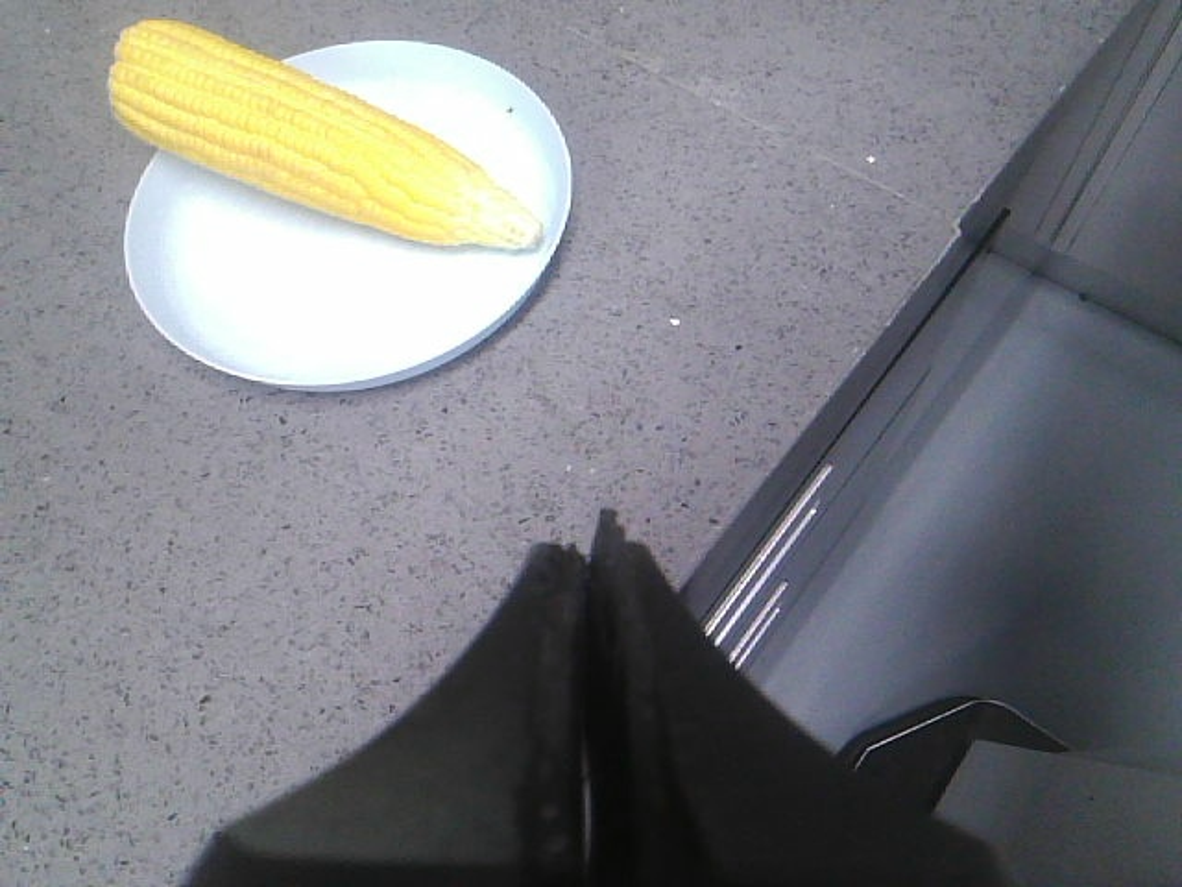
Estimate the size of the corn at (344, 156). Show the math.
Real span ≈ 18.0 cm
Endpoints: (114, 61), (539, 236)
Span in the image = √((539 − 114)² + (236 − 61)²) = 460 px
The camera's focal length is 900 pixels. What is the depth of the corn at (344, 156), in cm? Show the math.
Depth = focal length × real span ÷ span in the image = 900 × 18.0 ÷ 460 = 35.2 cm
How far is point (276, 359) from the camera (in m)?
0.353
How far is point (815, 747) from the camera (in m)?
0.074
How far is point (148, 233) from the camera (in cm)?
37.6
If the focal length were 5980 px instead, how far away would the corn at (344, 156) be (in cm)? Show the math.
Depth = focal length × real span ÷ span in the image = 5980 × 18.0 ÷ 460 = 234.0 cm
